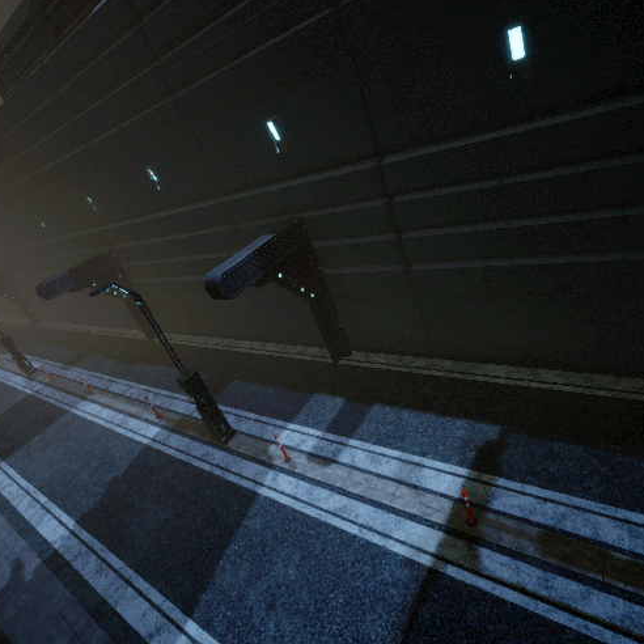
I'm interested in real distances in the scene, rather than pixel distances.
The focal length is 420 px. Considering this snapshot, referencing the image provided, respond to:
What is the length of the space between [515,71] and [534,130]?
3.62 ft

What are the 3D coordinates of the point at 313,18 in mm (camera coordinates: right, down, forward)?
(-189, -6435, 8847)

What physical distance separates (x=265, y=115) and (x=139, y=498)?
36.2ft

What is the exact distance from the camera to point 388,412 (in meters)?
11.3

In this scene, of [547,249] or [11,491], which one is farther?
[11,491]

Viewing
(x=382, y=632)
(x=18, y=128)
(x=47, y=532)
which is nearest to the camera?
(x=382, y=632)

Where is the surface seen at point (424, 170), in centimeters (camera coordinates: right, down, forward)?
(229, -339, 938)

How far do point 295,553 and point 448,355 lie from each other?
686 centimetres

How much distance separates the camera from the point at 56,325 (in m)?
30.8

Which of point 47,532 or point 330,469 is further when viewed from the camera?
point 47,532

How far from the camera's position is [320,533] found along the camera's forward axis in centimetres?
888

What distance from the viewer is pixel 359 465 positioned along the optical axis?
10.1 metres

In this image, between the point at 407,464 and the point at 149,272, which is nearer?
the point at 407,464

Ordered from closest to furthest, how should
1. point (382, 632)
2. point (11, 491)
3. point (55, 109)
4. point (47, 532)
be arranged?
point (382, 632), point (47, 532), point (11, 491), point (55, 109)

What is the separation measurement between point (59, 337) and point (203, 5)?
24.8 meters

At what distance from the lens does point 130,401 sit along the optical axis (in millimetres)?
16740

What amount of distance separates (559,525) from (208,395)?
28.6ft

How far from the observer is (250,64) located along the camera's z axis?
10222 mm

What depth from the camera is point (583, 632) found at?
6100 millimetres

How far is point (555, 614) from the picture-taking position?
6386 mm

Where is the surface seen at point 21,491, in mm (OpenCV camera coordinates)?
(-10070, 5671, 13958)

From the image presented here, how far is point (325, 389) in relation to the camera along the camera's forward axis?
13.1 meters

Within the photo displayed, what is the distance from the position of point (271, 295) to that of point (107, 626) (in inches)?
403
